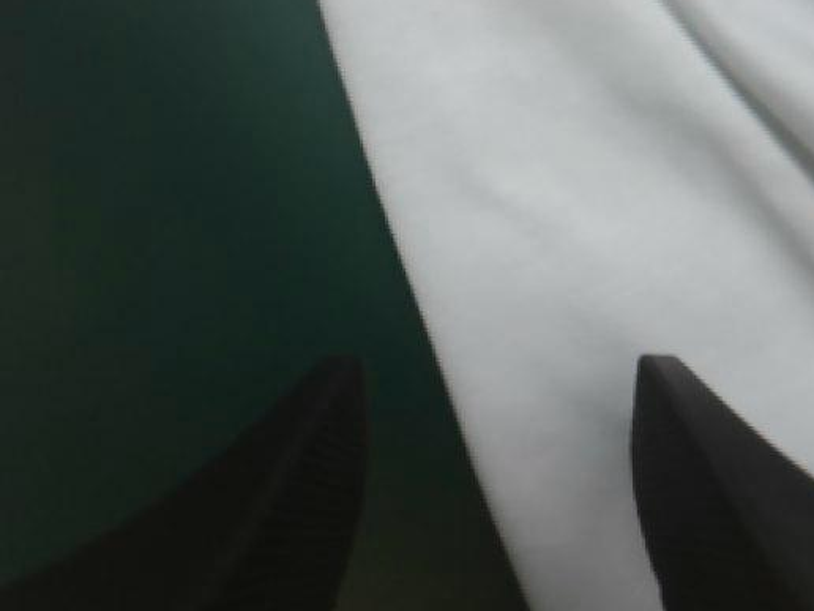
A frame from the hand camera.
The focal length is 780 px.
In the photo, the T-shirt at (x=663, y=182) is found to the right of the gripper.
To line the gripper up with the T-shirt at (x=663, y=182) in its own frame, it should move 2.7 centimetres to the right and 2.8 centimetres up.
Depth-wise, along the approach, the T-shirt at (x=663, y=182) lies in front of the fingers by 2.8 centimetres.
